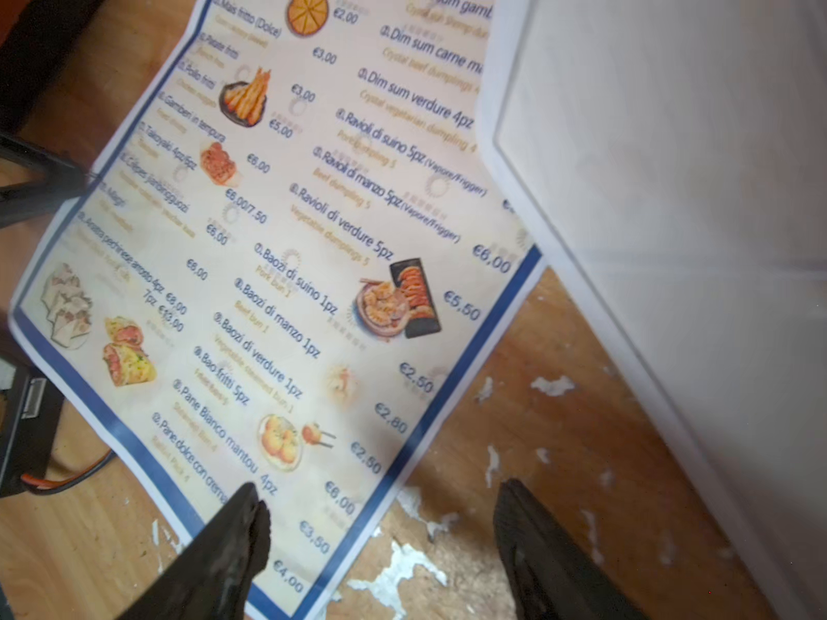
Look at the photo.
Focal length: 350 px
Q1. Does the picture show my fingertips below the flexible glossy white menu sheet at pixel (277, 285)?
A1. Yes

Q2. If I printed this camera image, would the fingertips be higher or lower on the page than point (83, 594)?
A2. Higher

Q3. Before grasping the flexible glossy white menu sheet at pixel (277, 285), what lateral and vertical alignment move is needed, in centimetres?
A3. Left by 4.6 centimeters, up by 2.7 centimeters

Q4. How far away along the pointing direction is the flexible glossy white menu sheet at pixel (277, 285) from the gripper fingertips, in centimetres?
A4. 7.3 centimeters

